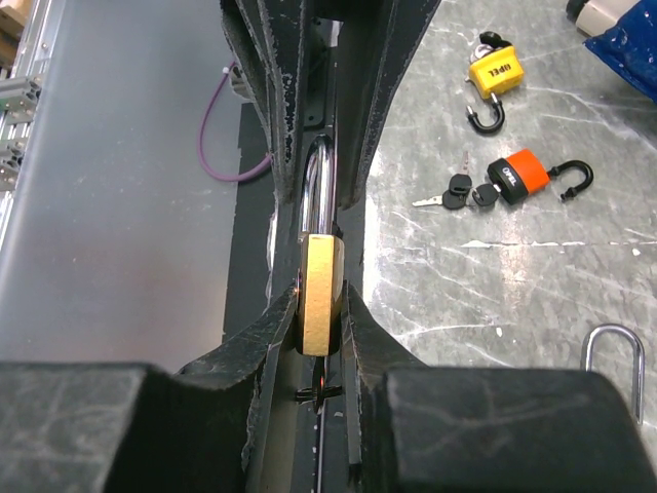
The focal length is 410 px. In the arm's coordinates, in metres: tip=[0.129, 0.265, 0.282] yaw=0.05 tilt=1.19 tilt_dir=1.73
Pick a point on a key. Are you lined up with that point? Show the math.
Key: at (462, 182)
Where the gripper would land if lowered straight down: (404, 341)
Offset right in the image ≈ 0.068 m
Offset up in the image ≈ 0.159 m
Image right, in the arm's axes = (cos(yaw), sin(yaw)) = (cos(0.05), sin(0.05)) = (0.999, 0.050)
Image up, in the arm's axes = (-sin(yaw), cos(yaw)) = (-0.050, 0.999)
Move = offset right × image right + offset up × image up = 0.068 × (0.999, 0.050) + 0.159 × (-0.050, 0.999) = (0.060, 0.162) m
New position = tip + move = (0.129, 0.265) + (0.060, 0.162) = (0.189, 0.427) m
Length of the move = √(0.060² + 0.162²) = 0.173 m
Lined up (within 0.02 m)? 0.173 ≥ 0.02, so no
